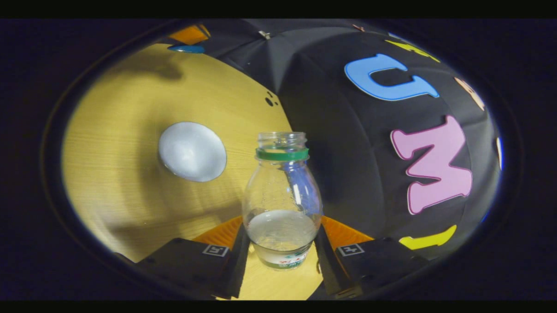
[request] Could you estimate how far the spot at pixel (301, 105) is from the camera in centimeters? Format: JSON
[reply] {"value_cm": 64}
[request] Could you estimate how far the spot at pixel (203, 217) is from the camera in centimeters? Format: JSON
[reply] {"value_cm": 16}
[request] Could you estimate how far the spot at pixel (352, 156) is from the camera in centimeters? Format: JSON
[reply] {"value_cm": 49}
